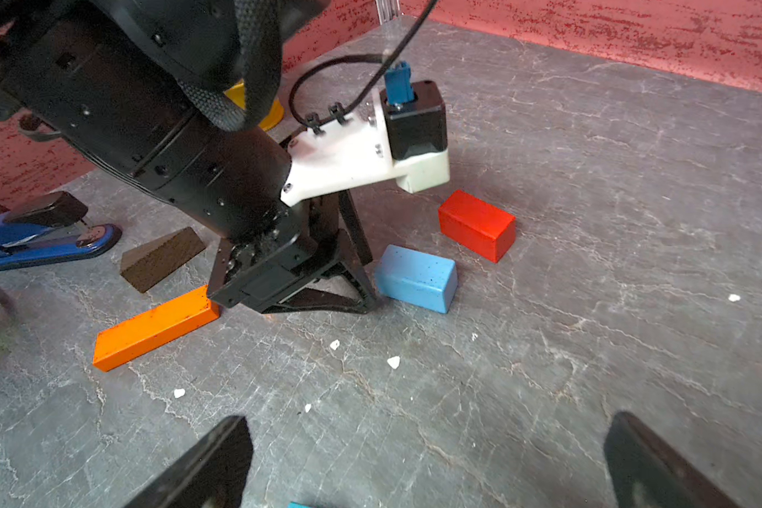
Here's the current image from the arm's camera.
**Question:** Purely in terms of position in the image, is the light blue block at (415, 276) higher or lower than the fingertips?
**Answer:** The light blue block at (415, 276) is higher in the image.

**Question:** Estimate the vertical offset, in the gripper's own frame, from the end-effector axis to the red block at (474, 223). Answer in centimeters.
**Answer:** The up/down move of the end effector in its own frame that lines it up with the red block at (474, 223) is 4.2 cm down.

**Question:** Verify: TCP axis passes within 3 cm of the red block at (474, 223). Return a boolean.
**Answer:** False

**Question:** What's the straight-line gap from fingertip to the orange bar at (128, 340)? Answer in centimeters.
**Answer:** I estimate 30.3 cm.

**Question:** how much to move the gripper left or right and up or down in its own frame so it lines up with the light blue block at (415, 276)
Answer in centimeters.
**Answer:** It's 0.7 cm to the left and 6.3 cm down in the gripper's frame.

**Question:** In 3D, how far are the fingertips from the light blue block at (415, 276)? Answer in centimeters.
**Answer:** Approximately 18.0 cm.

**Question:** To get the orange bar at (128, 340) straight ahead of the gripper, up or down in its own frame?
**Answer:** For pointing at the orange bar at (128, 340), the required vertical shift in the tool frame is down.

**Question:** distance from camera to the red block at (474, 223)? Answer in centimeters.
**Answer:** 30.0 cm from the camera.

